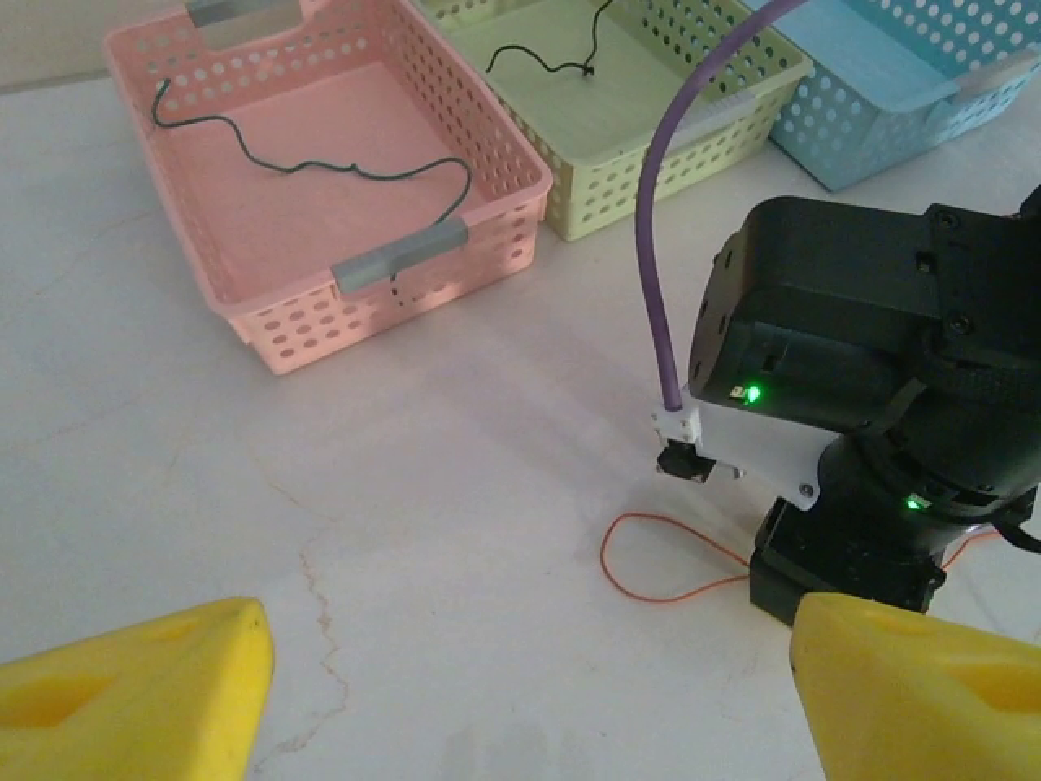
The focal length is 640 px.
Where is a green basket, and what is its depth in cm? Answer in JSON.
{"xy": [591, 126], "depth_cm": 52.0}
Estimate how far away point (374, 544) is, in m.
0.36
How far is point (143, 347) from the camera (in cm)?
41.8
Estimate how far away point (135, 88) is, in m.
0.46
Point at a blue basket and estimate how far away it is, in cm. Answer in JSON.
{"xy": [913, 74], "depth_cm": 55.8}
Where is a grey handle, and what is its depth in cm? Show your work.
Pixel: (384, 261)
Opposite edges: (337, 281), (467, 228)
Size in the image = sqrt((467 - 337)^2 + (281 - 228)^2) = 140 px
Actual size: about 7.8 cm
Depth = focal length * actual size / size in the image = 640 * 7.8 / 140 = 35.7 cm
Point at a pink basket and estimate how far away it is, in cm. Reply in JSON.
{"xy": [334, 80], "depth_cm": 54.5}
